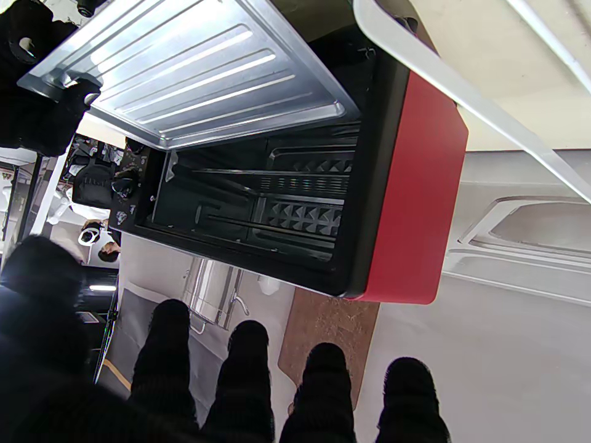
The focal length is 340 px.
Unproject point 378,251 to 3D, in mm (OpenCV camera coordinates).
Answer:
(48, 18, 207)

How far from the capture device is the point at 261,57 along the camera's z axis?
202mm

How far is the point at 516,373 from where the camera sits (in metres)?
0.409

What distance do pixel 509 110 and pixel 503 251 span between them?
0.568ft

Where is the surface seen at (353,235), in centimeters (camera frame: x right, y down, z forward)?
(3.2, 0.8, 19.5)

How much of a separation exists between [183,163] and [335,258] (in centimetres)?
24.9

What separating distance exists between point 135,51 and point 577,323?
488 mm

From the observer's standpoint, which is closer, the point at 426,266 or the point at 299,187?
the point at 426,266

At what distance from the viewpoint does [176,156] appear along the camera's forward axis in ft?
1.203

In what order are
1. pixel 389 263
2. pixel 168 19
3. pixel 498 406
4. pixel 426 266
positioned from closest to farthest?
pixel 168 19 → pixel 389 263 → pixel 426 266 → pixel 498 406

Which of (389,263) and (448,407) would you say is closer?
(389,263)

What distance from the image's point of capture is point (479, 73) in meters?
0.285

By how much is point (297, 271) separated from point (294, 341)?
15.40 inches

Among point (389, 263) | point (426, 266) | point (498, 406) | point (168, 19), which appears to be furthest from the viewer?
point (498, 406)

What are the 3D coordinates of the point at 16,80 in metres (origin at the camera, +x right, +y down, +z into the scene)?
(-0.216, -0.110, 0.235)

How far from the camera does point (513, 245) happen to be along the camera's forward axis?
42.3cm

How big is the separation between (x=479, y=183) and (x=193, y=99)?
0.364m

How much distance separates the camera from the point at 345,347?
1.691 feet

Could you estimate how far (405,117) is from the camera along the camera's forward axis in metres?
0.211

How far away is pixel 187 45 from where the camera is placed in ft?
0.645

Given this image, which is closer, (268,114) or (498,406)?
(268,114)

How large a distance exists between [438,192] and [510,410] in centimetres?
29.5

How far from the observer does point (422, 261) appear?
0.900 ft
